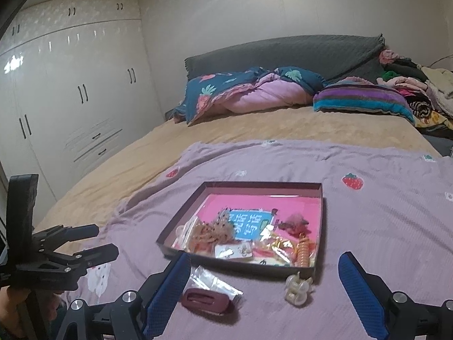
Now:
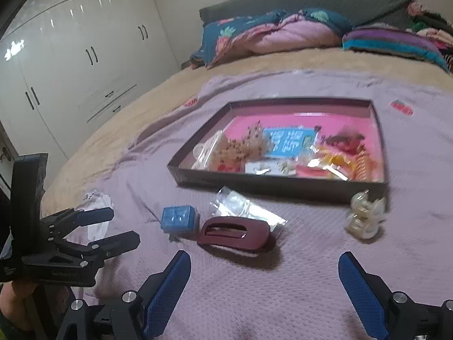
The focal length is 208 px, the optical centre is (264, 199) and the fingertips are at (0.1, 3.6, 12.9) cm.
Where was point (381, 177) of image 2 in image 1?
[315, 258]
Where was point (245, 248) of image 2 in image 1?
[214, 310]
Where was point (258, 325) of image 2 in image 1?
out of view
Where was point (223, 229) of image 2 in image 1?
[199, 296]
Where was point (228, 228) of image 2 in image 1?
[202, 296]
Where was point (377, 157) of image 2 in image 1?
[317, 239]
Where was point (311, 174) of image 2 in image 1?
[263, 255]
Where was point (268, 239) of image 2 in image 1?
[229, 305]
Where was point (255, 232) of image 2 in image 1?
[220, 301]
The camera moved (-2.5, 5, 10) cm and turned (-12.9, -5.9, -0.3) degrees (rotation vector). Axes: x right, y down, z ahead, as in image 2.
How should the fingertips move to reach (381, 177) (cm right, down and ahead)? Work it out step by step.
In image 1: (315, 258)
Lens distortion: too large to triangulate
Estimated depth ≈ 21.2 cm
Right of the camera ≈ 13.5 cm
Down from the camera ≈ -2.5 cm
Offset = (right, down, depth) - fingertips = (13.5, -2.5, 21.2) - (0.1, 3.6, 12.9) = (13.4, -6.1, 8.3) cm
If I closed now, would that point be between the fingertips? no
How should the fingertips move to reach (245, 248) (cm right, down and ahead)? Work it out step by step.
In image 1: (214, 310)
Lens distortion: too large to triangulate
Estimated depth ≈ 17.9 cm
Right of the camera = (x - centre x) * depth / focal length = (245 - 264) * 17.9 / 208 = -1.6 cm
Down from the camera = (y - centre y) * depth / focal length = (248 - 199) * 17.9 / 208 = 4.2 cm
Offset = (right, down, depth) - fingertips = (-1.6, 4.2, 17.9) - (0.1, 3.6, 12.9) = (-1.7, 0.6, 5.0) cm
If I closed now, would that point be between the fingertips? no
